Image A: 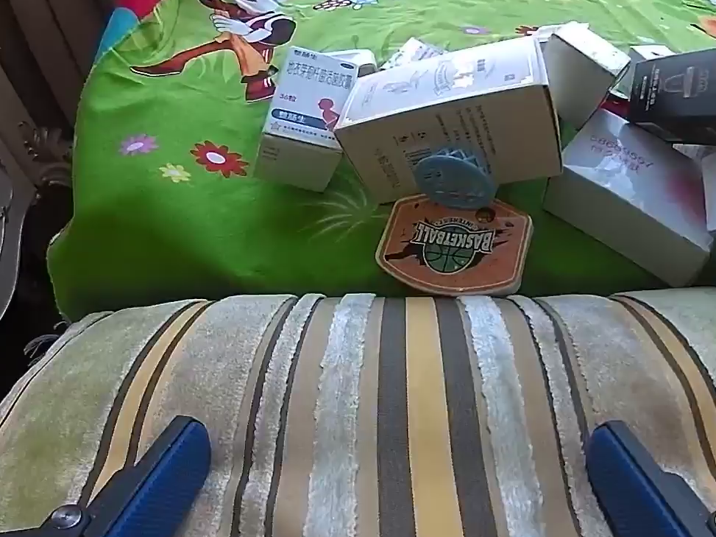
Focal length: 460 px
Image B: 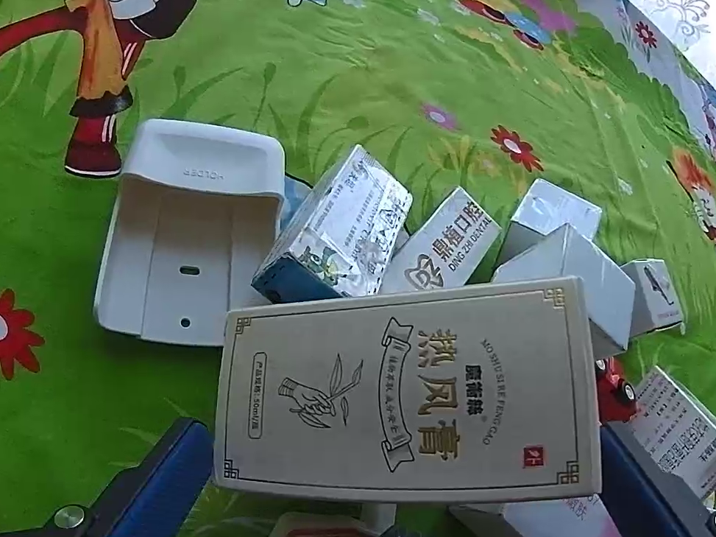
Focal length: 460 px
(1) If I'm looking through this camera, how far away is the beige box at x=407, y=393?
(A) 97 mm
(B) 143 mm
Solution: A
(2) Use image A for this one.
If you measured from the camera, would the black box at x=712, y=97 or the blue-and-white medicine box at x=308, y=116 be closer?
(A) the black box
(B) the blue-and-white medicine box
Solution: A
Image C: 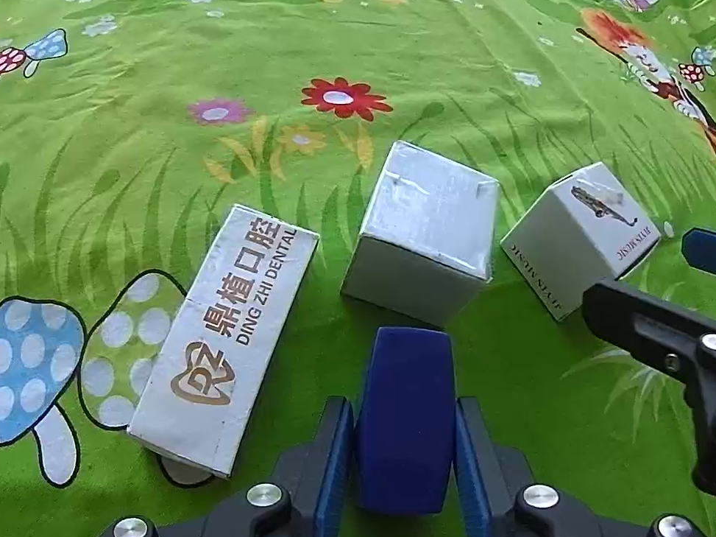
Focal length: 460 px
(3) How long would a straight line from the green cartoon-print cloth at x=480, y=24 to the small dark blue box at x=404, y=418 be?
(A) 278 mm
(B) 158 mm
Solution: A
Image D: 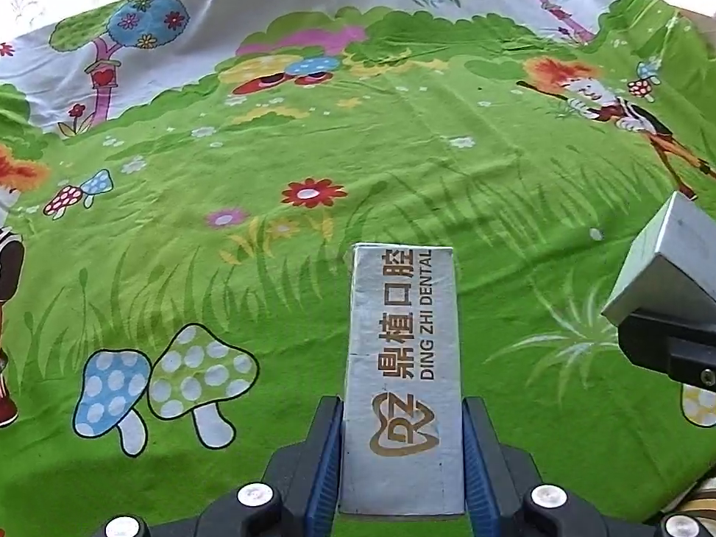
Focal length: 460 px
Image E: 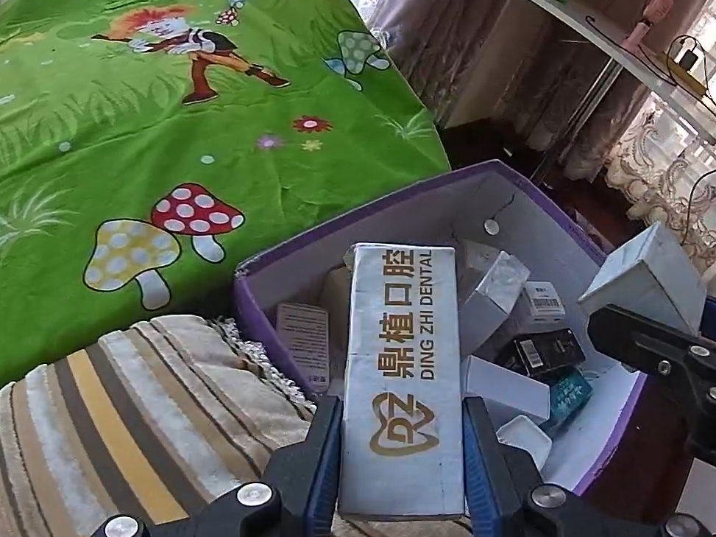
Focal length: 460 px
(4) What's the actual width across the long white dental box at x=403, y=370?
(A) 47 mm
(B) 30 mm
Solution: B
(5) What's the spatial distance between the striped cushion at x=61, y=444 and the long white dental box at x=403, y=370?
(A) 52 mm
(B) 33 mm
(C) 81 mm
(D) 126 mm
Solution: D
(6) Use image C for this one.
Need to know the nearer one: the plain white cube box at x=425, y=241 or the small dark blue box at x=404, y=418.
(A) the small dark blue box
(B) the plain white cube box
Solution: A
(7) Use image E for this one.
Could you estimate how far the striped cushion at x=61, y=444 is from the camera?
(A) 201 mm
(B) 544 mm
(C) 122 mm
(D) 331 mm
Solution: C
